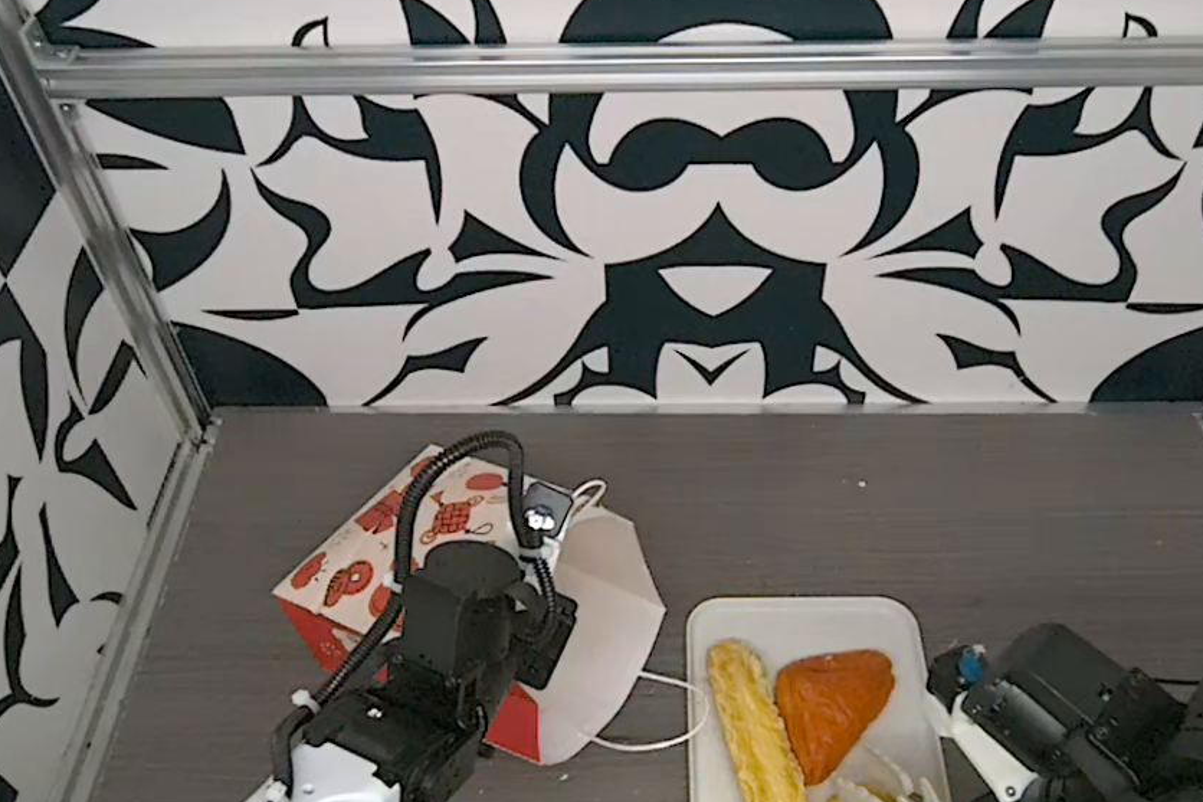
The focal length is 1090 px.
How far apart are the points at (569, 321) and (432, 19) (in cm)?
33.7
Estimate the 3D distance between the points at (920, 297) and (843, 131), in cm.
21.2
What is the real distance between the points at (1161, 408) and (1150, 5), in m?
0.48
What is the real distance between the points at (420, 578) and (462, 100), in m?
0.56
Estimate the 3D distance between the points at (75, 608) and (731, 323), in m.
0.72
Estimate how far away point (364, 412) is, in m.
1.26
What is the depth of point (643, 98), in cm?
99.7
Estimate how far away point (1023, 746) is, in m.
0.53
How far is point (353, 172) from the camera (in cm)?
104.5
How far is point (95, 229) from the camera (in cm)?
105.6
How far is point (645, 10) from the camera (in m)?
0.93
